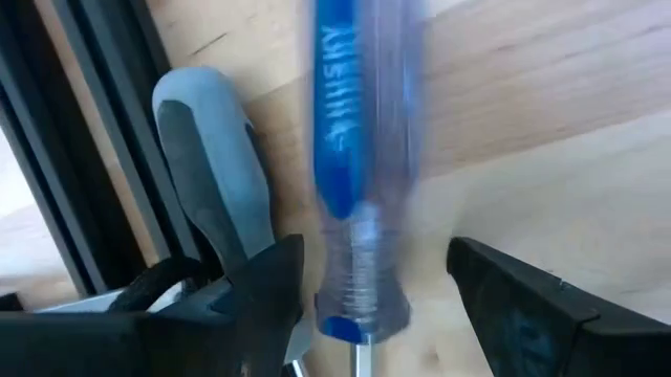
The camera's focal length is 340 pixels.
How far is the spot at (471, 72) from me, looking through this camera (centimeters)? 8.6
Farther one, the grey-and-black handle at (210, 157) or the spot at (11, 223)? spot at (11, 223)
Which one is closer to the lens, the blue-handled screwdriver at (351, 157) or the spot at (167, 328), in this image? spot at (167, 328)
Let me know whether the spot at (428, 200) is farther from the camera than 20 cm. No
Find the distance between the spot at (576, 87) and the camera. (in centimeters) 8.0
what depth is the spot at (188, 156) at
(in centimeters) 9.8
